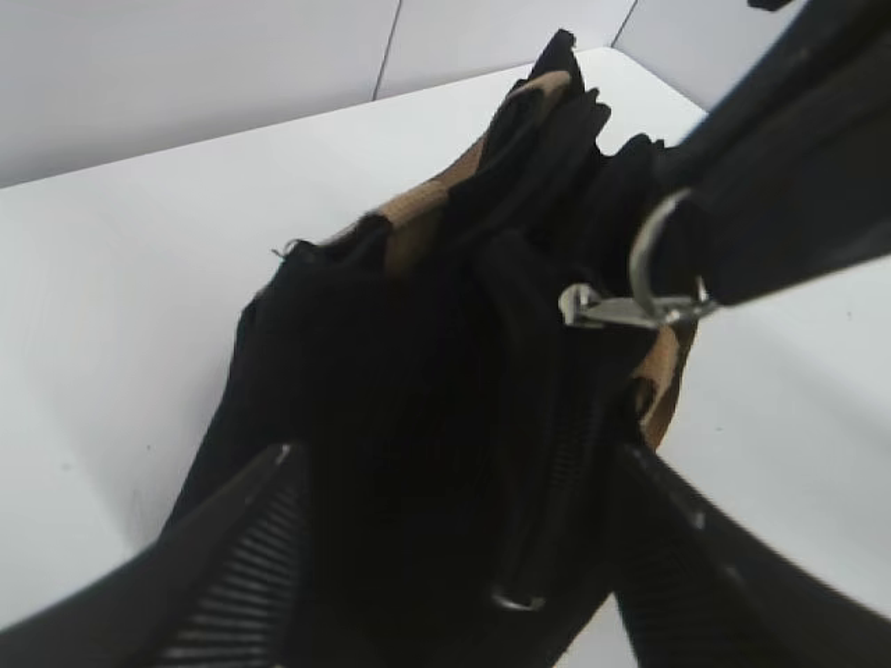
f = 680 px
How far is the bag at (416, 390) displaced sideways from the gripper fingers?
Left 1.1 cm.
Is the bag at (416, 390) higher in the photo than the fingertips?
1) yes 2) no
1) yes
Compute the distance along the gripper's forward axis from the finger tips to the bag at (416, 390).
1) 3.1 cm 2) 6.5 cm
2) 6.5 cm
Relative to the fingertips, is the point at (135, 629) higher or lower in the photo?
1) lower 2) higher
1) lower
